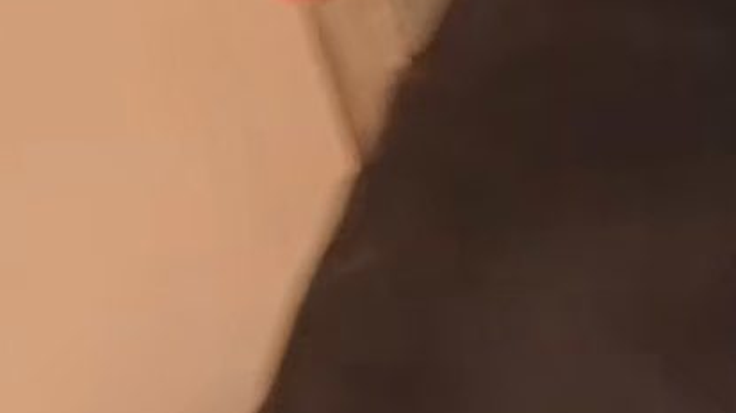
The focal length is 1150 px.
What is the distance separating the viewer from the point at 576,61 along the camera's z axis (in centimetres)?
31.3

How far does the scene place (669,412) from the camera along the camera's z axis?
26.5 cm

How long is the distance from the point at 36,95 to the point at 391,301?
54.1cm

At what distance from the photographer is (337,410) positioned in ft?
0.881

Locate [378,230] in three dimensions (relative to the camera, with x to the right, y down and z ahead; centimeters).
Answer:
(0.2, 0.6, 29.0)

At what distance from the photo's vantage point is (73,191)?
0.754 m

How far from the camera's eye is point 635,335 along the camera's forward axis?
26.9 cm

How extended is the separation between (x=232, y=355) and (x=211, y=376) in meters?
0.019

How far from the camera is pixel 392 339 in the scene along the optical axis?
0.899 feet

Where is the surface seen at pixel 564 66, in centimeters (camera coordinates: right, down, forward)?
(5.2, -3.8, 31.1)

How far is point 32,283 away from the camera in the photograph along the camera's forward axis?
29.11 inches

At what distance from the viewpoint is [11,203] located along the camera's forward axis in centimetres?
74.9

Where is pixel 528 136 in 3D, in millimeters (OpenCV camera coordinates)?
(40, -18, 293)

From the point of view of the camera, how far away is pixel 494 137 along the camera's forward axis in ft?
0.970
